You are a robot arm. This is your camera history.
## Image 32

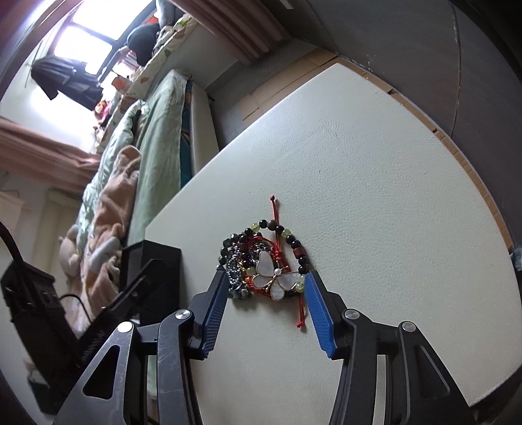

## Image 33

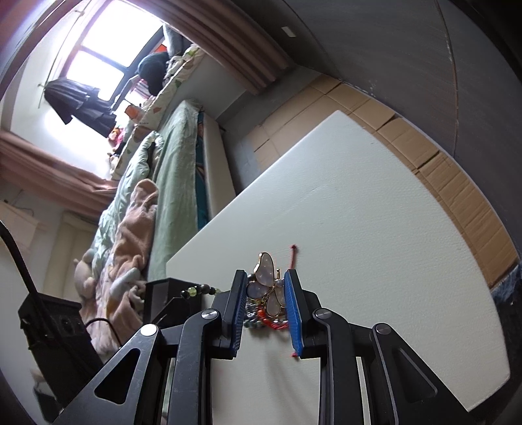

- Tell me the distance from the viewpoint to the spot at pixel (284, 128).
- approx. 1014 millimetres
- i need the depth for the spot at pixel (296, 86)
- approx. 1090 millimetres
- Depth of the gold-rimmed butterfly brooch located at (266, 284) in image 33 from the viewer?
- approx. 122 millimetres
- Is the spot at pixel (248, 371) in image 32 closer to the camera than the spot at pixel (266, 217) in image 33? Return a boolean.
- true
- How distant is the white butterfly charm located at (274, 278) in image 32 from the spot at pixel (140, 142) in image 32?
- approx. 792 millimetres
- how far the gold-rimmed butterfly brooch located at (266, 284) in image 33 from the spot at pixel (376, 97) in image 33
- approx. 938 millimetres
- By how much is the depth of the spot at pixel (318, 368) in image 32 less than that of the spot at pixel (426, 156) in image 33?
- 358 millimetres
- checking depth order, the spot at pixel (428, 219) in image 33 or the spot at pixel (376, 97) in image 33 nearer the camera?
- the spot at pixel (428, 219) in image 33
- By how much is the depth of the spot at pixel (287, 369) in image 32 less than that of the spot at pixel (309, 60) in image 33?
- 818 millimetres
